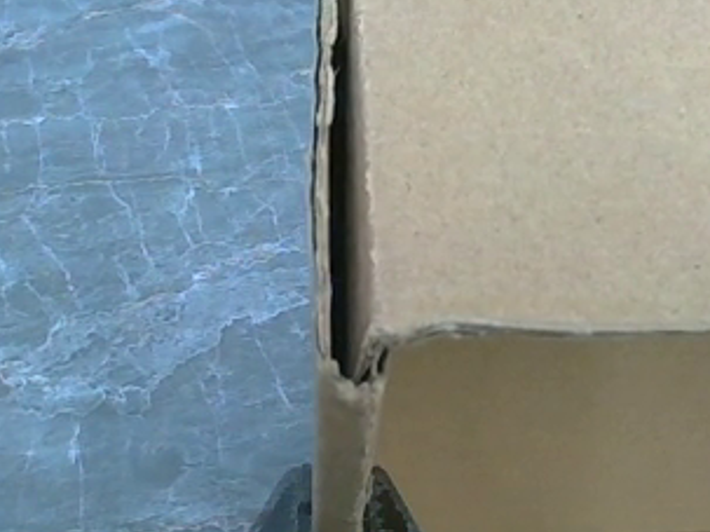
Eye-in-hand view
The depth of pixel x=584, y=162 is 3.7 inches.
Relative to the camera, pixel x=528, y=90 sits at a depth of 3.9 inches.
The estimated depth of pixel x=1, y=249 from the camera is 11.7 inches.
